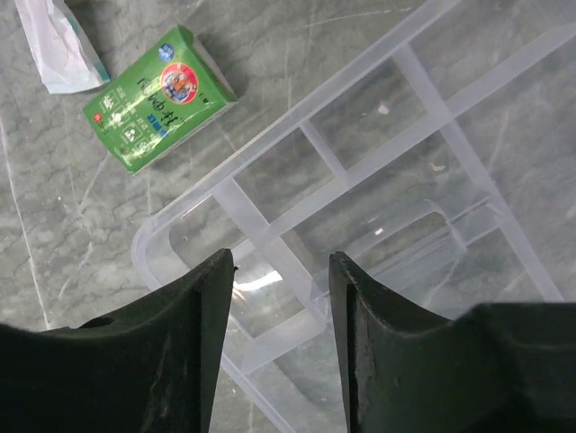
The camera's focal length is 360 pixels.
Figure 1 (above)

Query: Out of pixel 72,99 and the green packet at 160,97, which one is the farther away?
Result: pixel 72,99
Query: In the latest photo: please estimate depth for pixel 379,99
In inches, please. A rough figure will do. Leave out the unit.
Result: 6
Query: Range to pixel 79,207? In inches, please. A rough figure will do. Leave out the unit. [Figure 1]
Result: 7
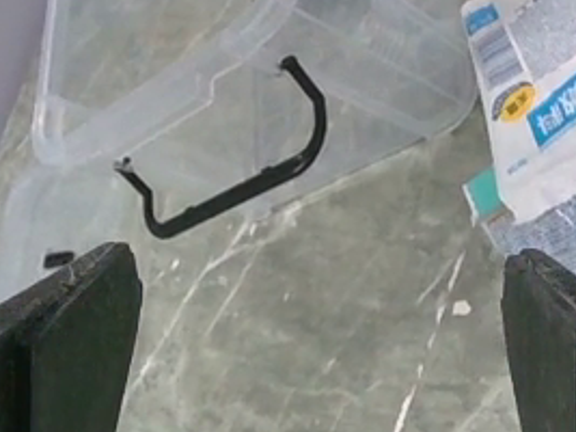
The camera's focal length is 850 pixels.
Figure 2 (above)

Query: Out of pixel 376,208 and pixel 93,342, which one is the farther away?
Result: pixel 376,208
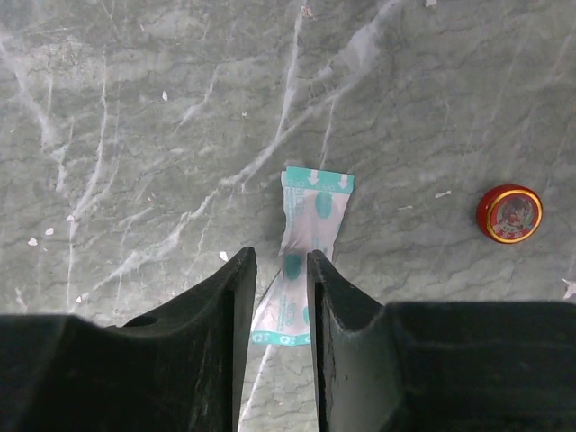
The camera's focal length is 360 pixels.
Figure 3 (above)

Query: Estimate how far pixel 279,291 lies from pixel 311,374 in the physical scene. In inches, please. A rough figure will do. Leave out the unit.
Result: 2
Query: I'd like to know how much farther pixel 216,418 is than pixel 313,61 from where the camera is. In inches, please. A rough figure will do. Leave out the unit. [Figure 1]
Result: 3
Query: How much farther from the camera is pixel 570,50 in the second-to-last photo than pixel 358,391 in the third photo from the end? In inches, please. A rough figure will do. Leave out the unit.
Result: 9
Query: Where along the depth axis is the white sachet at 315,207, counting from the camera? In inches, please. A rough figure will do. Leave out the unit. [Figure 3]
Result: 6
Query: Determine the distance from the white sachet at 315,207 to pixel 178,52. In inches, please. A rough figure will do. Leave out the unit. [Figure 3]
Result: 3
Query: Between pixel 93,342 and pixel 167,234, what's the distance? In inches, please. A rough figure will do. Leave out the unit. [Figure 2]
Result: 9
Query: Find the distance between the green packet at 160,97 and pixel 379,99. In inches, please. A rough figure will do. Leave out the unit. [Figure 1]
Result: 4
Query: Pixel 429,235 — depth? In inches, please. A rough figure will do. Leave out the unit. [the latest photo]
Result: 6
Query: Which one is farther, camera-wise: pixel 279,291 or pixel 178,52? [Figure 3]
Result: pixel 279,291
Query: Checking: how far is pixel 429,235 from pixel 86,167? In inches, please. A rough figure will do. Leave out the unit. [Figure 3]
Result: 6
